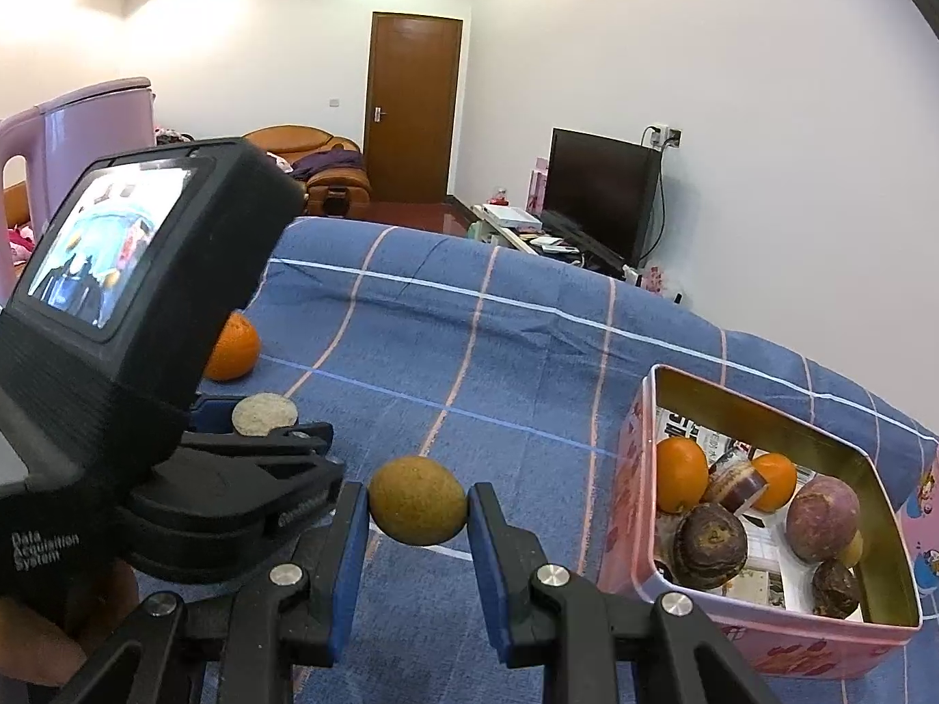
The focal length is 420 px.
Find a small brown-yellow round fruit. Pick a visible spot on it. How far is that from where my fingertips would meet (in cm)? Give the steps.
Where the fingertips would meet: pixel (416, 502), depth ~ 12.9 cm
Small brown-yellow round fruit: pixel (418, 502), depth ~ 10.9 cm
Forward = object depth - fingertip depth = 10.9 - 12.9 = -2.0 cm
Right of the fingertips ~ 0.0 cm
Down from the fingertips ~ -0.6 cm
Straight-line distance = sqrt(forward**2 + right**2 + down**2) = sqrt((-2.0)**2 + 0.0**2 + (-0.6)**2) = 2.1 cm
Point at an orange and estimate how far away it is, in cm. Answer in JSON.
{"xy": [236, 351], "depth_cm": 24.0}
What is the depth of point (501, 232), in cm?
185.4
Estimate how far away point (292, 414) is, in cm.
19.1
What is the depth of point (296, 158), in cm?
307.8
